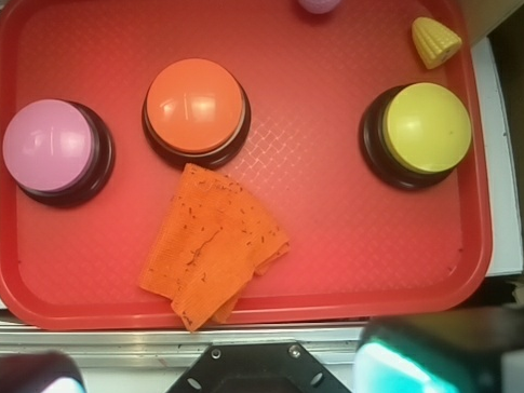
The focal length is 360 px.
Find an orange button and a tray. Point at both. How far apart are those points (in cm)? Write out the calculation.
Orange button: at (197, 105), depth ≈ 26.2 cm
Tray: at (17, 46), depth ≈ 29.2 cm
Difference across the image ≈ 17.4 cm
Depth difference = 29.2 - 26.2 = 3.0 cm
Total distance = sqrt(difference across the image^2 + depth difference^2) = sqrt(17.4^2 + 3.0^2) = 17.7 cm
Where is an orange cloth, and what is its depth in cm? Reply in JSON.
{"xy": [211, 246], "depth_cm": 26.7}
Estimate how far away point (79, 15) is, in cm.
29.7
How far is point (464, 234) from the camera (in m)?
0.30
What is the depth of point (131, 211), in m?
0.29
